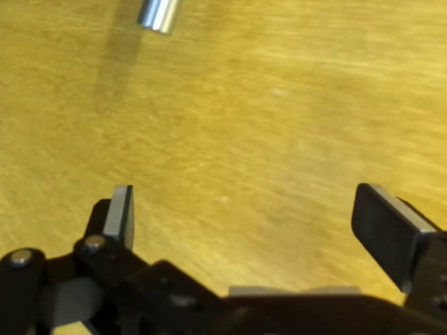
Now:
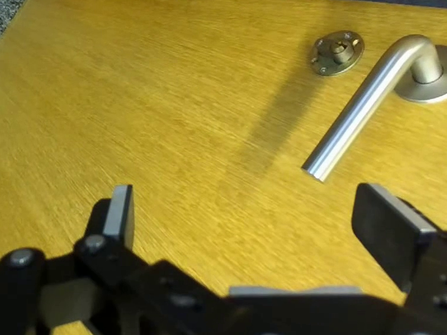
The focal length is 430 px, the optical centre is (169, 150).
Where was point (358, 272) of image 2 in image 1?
[246, 135]
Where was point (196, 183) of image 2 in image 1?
[74, 95]
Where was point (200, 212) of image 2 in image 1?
[83, 127]
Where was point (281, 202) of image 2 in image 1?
[156, 84]
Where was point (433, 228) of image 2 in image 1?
on the gripper
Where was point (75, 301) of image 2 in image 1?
on the gripper
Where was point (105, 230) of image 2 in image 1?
on the gripper
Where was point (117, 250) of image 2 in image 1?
on the gripper
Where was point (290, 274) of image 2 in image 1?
[180, 163]
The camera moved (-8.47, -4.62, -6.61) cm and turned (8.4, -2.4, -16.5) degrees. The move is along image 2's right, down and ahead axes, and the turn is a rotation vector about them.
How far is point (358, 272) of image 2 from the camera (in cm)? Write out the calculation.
In image 1: (246, 135)
Lens distortion: small
Corrected for the turn = (246, 135) rotated by (-8.4, 2.4, 16.5) degrees = (257, 223)
Shift in x = 257 - 358 = -101 px
Pixels from centre = 257 - 169 = 88 px
Depth = (focal length * move right - pixels from centre * move ahead) / shift = (430 * (-8.47) - 88 * (-6.61)) / (-101) = (-3642.1 - (-581.68)) / (-101) = -3060.42 / (-101) = 30.3 cm
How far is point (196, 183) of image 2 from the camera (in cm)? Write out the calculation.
In image 1: (74, 95)
Lens distortion: small
Corrected for the turn = (74, 95) rotated by (-8.4, 2.4, 16.5) degrees = (104, 136)
Shift in x = 104 - 196 = -92 px
Pixels from centre = 104 - 169 = -65 px
Depth = (focal length * move right - pixels from centre * move ahead) / shift = (430 * (-8.47) - (-65) * (-6.61)) / (-92) = (-3642.1 - 429.65) / (-92) = -4071.75 / (-92) = 44.3 cm
